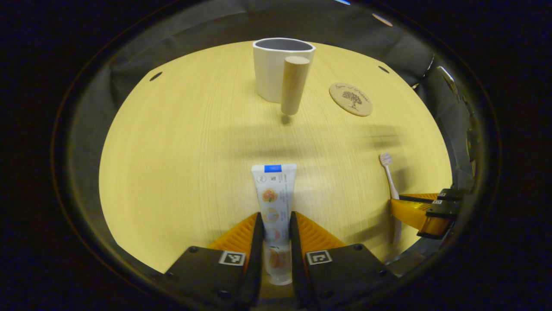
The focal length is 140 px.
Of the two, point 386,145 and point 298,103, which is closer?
point 298,103

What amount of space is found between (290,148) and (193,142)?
135mm

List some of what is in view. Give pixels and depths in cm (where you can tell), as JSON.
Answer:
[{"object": "white cup", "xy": [276, 65], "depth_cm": 12.3}, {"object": "yellow wooden table", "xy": [181, 164], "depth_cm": 15.8}, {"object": "toothbrush", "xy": [390, 177], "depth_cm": 15.8}, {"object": "white toothpaste tube", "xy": [274, 194]}, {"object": "round cork coaster", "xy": [350, 99], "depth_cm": 20.1}, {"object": "wooden cylinder handle", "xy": [294, 84], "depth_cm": 11.0}]

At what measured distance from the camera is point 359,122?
0.624 feet

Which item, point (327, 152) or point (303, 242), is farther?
point (327, 152)

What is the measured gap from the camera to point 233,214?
0.143 m

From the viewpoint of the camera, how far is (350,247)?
0.062 meters

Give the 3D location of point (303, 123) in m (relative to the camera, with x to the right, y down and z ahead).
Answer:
(0.039, -0.057, 0.183)

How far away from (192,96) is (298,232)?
0.921 feet

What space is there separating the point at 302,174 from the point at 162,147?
216mm

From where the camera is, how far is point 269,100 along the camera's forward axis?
19.2 centimetres

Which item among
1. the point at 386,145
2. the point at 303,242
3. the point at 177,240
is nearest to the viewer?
the point at 303,242

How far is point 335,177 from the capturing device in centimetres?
16.2

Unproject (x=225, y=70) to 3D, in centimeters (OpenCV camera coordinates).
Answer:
(-10.6, -21.3, 21.9)

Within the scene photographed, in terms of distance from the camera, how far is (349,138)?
18.0cm

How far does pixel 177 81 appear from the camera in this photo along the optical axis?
0.215m

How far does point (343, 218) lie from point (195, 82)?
376mm

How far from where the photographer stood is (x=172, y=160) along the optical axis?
16.0 cm
